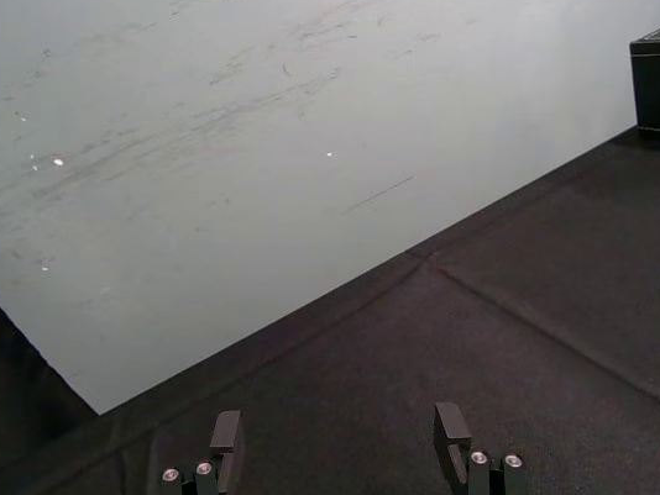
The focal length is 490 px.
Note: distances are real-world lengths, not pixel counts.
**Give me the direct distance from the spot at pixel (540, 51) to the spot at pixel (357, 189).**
334 millimeters

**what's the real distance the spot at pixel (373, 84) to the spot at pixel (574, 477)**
It's about 517 millimeters.

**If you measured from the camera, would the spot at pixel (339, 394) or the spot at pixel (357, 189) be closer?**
It's the spot at pixel (339, 394).

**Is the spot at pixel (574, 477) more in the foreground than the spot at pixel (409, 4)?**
yes

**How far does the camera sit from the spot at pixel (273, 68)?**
Close to 616 millimeters.

